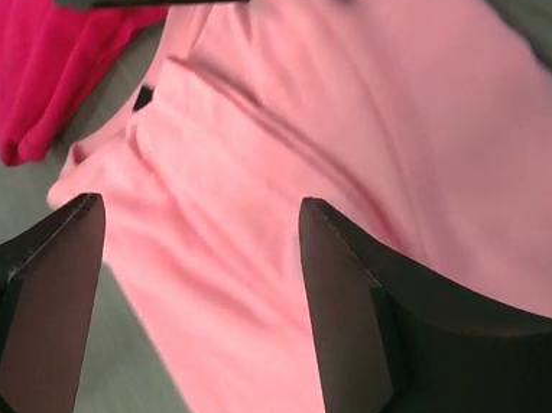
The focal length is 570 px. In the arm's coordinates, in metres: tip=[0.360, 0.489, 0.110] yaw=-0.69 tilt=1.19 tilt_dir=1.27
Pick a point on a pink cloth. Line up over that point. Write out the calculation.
Pink cloth: pixel (387, 101)
Where the gripper would land: (362, 216)
Offset right in the picture ≈ 0.014 m
Offset up in the picture ≈ 0.041 m
Picture right, in the arm's axes = (cos(yaw), sin(yaw)) = (cos(-0.69), sin(-0.69)) = (0.771, -0.637)
Picture up, in the arm's axes = (-sin(yaw), cos(yaw)) = (0.637, 0.771)
Move = offset right · picture right + offset up · picture up = 0.014 · (0.771, -0.637) + 0.041 · (0.637, 0.771) = (0.037, 0.023) m
New position = tip + move = (0.360, 0.489) + (0.037, 0.023) = (0.397, 0.512) m
Length of the move = √(0.037² + 0.023²) = 0.044 m
Lined up already (within 0.02 m)? 0.044 ≥ 0.02, so no
